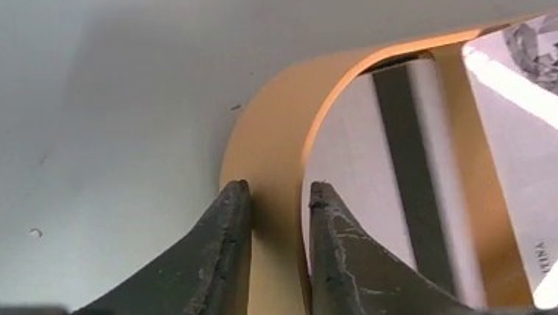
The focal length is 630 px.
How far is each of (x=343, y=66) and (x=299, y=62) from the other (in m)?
0.027

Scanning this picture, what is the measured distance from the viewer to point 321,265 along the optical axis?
104 millimetres

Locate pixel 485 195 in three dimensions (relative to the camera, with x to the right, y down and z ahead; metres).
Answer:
(0.075, 0.013, 0.231)

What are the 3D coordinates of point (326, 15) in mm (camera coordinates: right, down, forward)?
(15, -44, 193)

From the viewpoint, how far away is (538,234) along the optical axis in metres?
0.179

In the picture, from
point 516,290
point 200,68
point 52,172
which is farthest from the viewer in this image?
point 516,290

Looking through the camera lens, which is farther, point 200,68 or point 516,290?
point 516,290

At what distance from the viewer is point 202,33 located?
170 millimetres

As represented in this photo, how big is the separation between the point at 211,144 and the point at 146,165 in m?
0.019

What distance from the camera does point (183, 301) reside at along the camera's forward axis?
0.081 metres

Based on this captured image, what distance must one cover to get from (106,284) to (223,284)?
0.255 ft

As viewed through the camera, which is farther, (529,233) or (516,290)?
(516,290)

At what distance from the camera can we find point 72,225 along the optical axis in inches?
6.04

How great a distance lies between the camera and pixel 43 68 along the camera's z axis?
5.80 inches

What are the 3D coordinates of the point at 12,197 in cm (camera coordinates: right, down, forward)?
(-6.1, 0.9, 14.5)

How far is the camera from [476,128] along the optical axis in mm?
223

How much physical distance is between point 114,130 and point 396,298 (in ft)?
0.320

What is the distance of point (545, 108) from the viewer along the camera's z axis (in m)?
0.169

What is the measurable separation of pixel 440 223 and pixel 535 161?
44 mm

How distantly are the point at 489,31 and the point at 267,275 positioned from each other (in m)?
0.086

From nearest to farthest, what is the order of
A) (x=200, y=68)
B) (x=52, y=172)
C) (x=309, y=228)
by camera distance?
(x=309, y=228) < (x=52, y=172) < (x=200, y=68)

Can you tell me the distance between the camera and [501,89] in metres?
0.167
